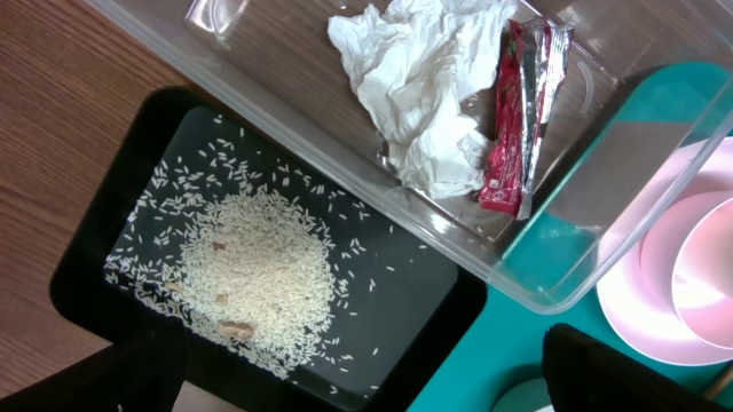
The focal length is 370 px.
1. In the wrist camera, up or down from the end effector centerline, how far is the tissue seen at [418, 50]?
Looks like 57 mm up.
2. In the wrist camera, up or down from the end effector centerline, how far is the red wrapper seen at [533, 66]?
Looks like 49 mm up.
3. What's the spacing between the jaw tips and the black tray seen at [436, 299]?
roughly 227 mm
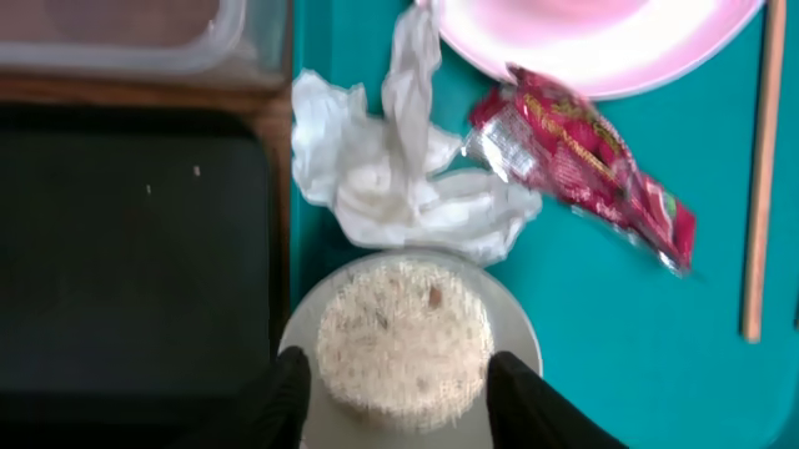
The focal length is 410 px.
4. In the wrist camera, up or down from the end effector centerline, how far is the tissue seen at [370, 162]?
Looks like 20 mm up.
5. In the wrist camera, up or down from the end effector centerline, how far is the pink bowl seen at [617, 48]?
Looks like 64 mm up.
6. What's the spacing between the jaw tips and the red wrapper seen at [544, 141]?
roughly 140 mm
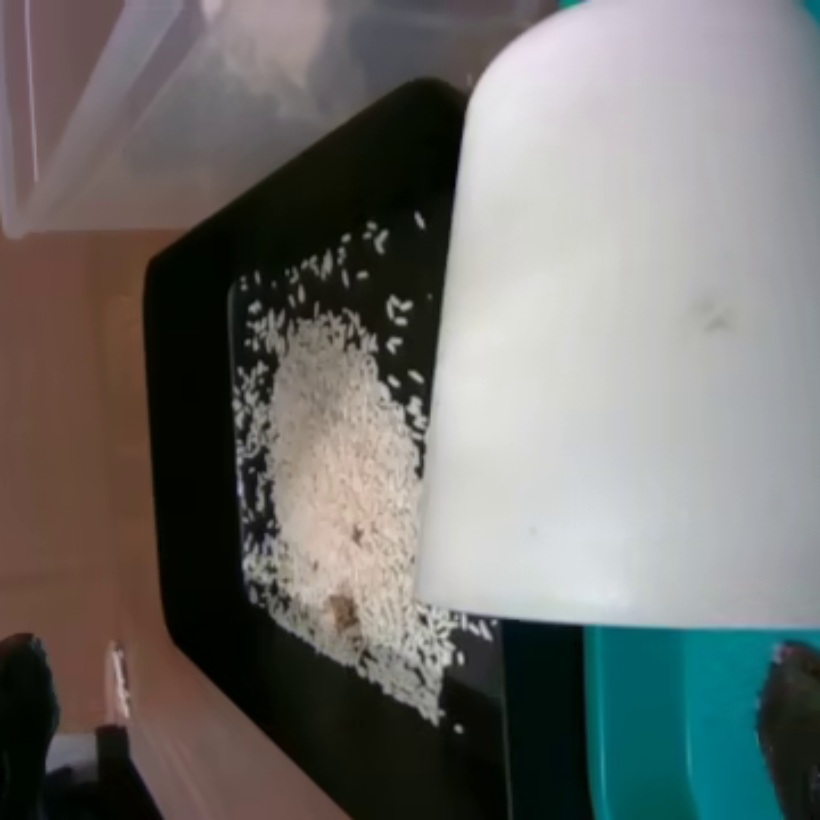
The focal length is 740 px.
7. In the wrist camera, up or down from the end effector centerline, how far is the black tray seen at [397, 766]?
Looks like 134 mm down.
